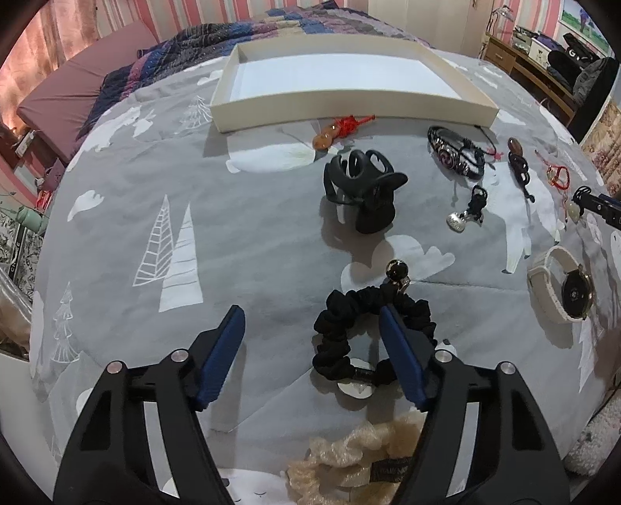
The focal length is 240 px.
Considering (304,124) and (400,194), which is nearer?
(400,194)

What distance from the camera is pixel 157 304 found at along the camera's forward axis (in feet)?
0.45

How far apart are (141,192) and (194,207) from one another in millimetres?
72

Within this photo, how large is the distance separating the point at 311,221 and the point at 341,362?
91 millimetres

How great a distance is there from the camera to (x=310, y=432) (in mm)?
106

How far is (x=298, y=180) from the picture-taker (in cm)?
17.6

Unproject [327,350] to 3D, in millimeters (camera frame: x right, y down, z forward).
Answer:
(9, 49, 114)

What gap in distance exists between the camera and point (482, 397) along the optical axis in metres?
0.06

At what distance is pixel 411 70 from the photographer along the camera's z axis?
0.27 meters

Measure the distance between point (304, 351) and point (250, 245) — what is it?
0.245ft

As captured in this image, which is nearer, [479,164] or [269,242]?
[269,242]

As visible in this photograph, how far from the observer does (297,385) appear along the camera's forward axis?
0.12 m

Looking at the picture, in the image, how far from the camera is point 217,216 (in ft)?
0.54

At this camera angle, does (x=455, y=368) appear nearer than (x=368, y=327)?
Yes

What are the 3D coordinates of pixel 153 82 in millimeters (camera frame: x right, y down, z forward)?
(-826, -887, 821)

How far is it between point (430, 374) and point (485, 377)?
0.079 ft

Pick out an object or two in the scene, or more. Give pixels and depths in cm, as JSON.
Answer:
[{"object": "box", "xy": [350, 112], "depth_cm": 20.3}, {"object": "black scrunchie", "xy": [338, 335], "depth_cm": 11.9}]

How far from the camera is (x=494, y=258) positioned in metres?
0.14
